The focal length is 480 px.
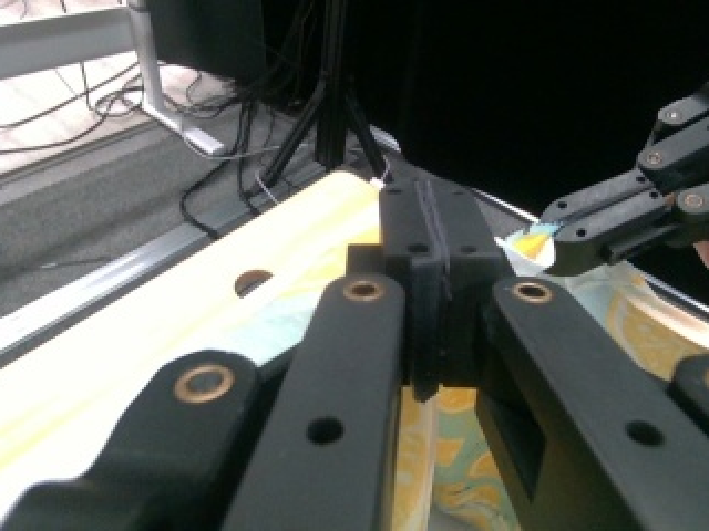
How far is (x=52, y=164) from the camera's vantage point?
5.334 ft

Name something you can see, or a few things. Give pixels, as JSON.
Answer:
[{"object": "cloth", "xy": [450, 465]}]

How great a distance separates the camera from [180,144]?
70.75 inches

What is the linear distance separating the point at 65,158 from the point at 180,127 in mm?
386

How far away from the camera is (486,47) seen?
126.4cm

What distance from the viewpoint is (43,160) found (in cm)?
163.2

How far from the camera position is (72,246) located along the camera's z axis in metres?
1.396

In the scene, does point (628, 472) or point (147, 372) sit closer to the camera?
point (628, 472)

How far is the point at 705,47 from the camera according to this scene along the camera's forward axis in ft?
3.147

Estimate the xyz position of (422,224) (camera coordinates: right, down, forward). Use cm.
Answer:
(1.4, -0.9, 10.0)

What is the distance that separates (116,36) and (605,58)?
1493 mm

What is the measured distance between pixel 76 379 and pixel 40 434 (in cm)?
5.4

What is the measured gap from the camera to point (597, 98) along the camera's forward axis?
3.770ft

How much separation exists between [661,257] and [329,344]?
1.421 metres

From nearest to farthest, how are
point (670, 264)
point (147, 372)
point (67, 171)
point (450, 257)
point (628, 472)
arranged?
point (628, 472) → point (450, 257) → point (147, 372) → point (670, 264) → point (67, 171)

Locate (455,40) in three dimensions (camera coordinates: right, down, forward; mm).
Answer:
(281, -622, 1310)

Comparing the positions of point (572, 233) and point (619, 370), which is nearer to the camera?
point (619, 370)

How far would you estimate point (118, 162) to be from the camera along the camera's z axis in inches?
66.07
